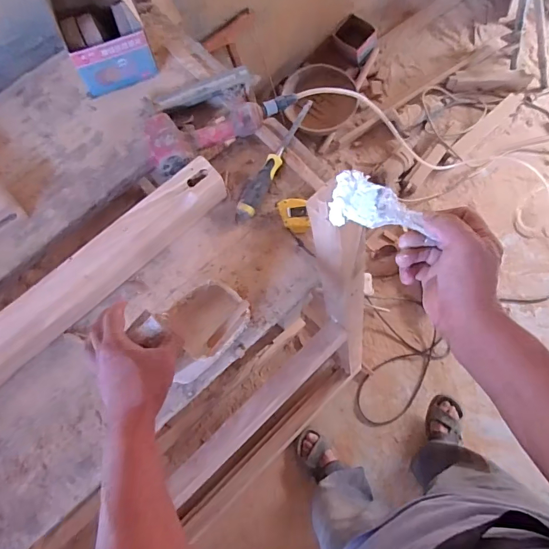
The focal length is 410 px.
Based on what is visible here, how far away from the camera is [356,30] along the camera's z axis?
1514mm

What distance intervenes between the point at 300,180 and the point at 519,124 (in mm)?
1304

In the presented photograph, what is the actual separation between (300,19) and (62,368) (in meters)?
1.282

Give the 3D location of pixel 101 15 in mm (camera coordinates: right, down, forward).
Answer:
(-308, -463, 745)

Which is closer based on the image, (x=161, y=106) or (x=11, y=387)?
(x=11, y=387)

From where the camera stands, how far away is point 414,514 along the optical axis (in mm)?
461

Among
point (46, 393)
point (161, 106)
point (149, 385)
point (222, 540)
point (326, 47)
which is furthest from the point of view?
point (326, 47)

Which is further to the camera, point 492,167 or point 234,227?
point 492,167

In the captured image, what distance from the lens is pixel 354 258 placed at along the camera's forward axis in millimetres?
587

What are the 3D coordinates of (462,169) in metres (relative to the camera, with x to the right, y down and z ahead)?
(0.699, -0.391, 1.501)

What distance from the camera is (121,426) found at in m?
0.400

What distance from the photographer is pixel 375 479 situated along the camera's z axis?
1.286m

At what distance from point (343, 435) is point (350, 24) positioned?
147.1 centimetres

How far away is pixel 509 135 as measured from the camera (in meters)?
1.577

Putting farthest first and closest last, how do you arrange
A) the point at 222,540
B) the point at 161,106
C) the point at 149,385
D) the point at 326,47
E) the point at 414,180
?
the point at 326,47 → the point at 414,180 → the point at 222,540 → the point at 161,106 → the point at 149,385

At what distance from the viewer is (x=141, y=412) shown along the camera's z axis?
40.7 cm

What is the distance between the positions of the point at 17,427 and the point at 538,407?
71.1 centimetres

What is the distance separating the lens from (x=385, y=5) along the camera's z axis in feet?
5.121

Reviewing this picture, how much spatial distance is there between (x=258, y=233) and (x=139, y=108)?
337 millimetres

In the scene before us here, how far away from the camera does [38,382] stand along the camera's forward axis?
0.672 metres

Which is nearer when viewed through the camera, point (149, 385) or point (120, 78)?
point (149, 385)

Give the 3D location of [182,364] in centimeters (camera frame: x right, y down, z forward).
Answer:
(-11.0, 10.8, 50.2)

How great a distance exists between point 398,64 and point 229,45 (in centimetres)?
80.6
